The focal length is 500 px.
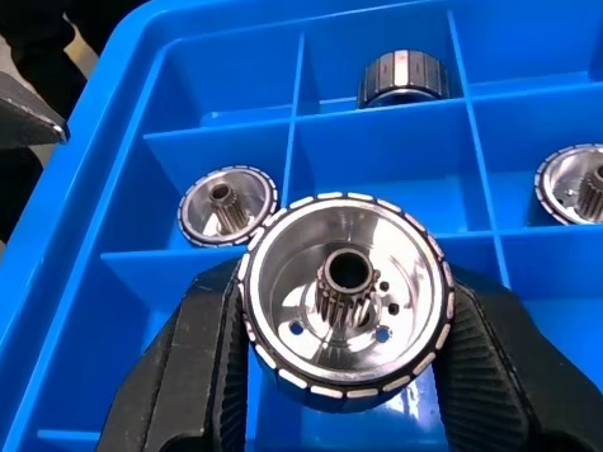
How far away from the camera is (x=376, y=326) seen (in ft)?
0.269

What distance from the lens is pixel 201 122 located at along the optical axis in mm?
208

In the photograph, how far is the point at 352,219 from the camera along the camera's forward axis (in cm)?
9.3

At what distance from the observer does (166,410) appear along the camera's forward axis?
0.204ft

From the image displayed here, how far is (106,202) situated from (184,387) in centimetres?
9.6

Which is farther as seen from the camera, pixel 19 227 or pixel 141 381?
pixel 19 227

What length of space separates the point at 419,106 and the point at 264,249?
87 millimetres

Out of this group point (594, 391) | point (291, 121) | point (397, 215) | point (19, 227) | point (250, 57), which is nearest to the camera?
point (594, 391)

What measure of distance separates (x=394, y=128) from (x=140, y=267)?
8.9 centimetres

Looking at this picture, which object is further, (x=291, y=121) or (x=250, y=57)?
(x=250, y=57)

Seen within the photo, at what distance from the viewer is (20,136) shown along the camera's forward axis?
113 mm

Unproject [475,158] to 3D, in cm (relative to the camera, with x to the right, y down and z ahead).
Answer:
(5.1, -2.0, 14.9)

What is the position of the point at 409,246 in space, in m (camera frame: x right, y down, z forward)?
(0.019, 0.004, 0.088)

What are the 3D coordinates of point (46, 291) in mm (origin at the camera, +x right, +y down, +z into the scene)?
(-64, 16, 122)

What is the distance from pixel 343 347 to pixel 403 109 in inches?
3.75

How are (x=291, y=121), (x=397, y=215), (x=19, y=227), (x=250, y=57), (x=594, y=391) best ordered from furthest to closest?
1. (x=250, y=57)
2. (x=291, y=121)
3. (x=19, y=227)
4. (x=397, y=215)
5. (x=594, y=391)

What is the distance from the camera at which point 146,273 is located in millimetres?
141

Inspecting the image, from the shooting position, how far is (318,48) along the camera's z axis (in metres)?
0.187

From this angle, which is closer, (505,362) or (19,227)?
(505,362)

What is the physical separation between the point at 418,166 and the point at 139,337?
0.106 metres

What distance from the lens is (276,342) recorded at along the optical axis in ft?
0.261

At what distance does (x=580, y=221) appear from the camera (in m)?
0.142
